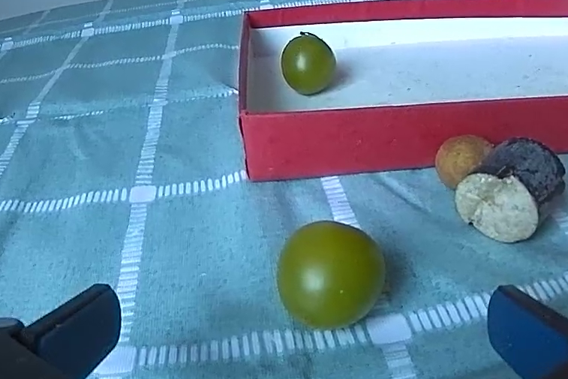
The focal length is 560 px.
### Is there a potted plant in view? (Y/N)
N

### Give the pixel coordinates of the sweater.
Not in frame

### Give a pixel on the red tray, and its distance along the optical axis in centimeters.
x=396, y=136, 24.5 cm

### Locate a small green fruit and estimate the distance from the camera (centimeters).
x=308, y=63, 32.0 cm

### Give the depth of the teal checked tablecloth near x=20, y=158 relative to the camera. (Unit: centimeters)
29.1

